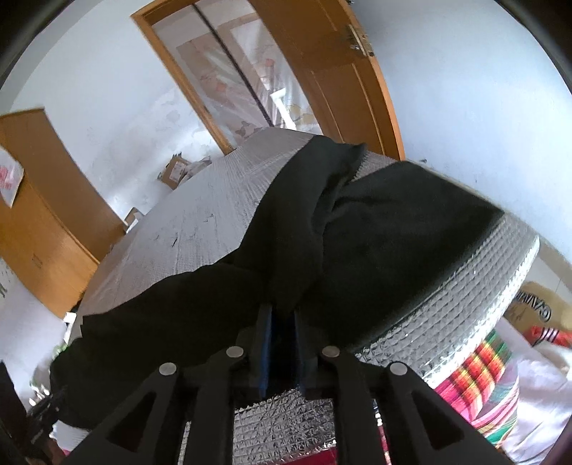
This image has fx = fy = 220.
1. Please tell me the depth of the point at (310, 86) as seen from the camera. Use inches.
It's roughly 54in from the lens.
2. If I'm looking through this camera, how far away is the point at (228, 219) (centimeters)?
The camera is 28cm from the point at (228, 219).
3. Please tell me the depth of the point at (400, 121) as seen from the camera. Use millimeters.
I'd say 1071mm.
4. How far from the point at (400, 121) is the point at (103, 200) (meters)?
About 2.21m.
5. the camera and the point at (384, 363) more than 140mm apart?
no
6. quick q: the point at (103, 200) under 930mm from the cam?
no
